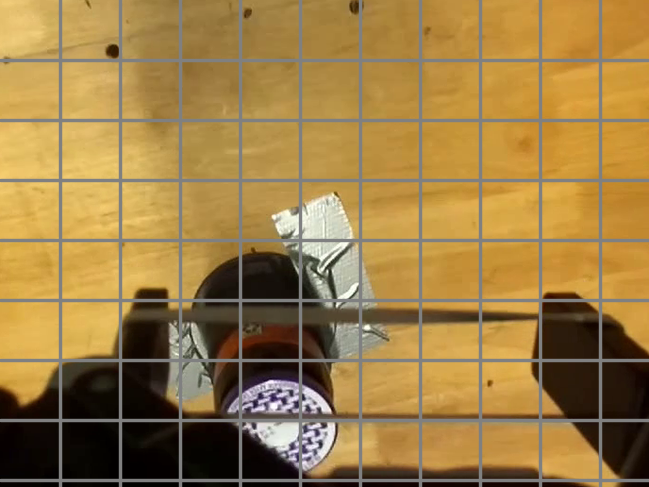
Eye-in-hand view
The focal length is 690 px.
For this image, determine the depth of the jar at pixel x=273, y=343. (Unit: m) 0.399 metres
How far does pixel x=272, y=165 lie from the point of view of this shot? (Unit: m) 0.475 metres
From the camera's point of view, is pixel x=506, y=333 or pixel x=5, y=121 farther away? Pixel x=506, y=333
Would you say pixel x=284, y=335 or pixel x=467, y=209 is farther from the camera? Pixel x=467, y=209
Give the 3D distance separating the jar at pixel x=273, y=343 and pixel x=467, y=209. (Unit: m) 0.188 metres
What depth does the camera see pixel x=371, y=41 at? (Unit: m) 0.453 metres
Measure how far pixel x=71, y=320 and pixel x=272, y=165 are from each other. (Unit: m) 0.188 metres
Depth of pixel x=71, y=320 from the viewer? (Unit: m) 0.494 metres
